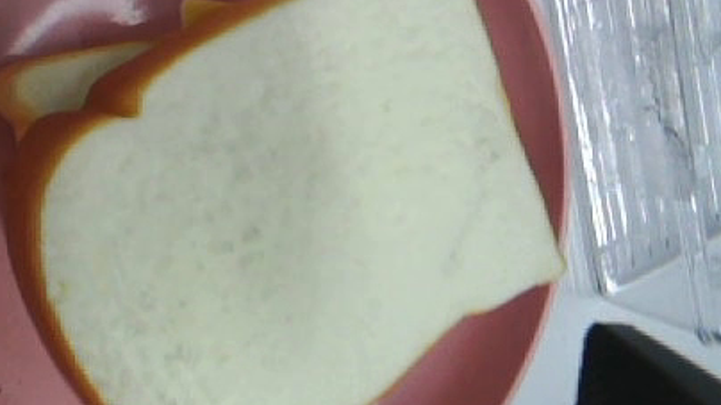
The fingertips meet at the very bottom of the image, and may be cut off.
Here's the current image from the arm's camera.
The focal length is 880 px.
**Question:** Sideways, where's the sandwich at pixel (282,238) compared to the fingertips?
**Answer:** right 0.6 centimetres

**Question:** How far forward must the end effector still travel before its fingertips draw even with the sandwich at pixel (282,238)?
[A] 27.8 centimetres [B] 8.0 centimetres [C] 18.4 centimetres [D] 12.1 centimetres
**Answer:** [B] 8.0 centimetres

